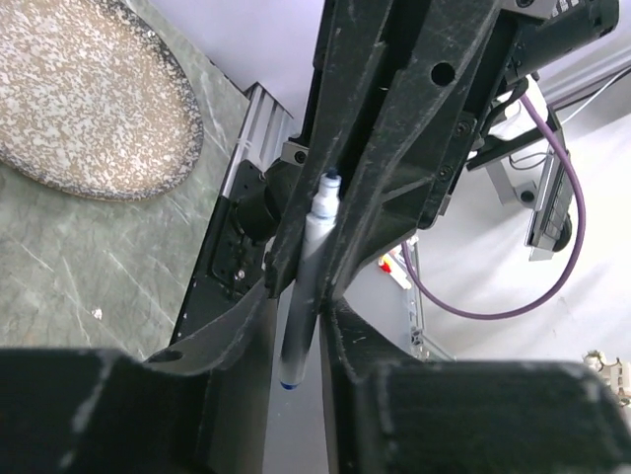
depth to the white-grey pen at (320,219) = 11 centimetres.
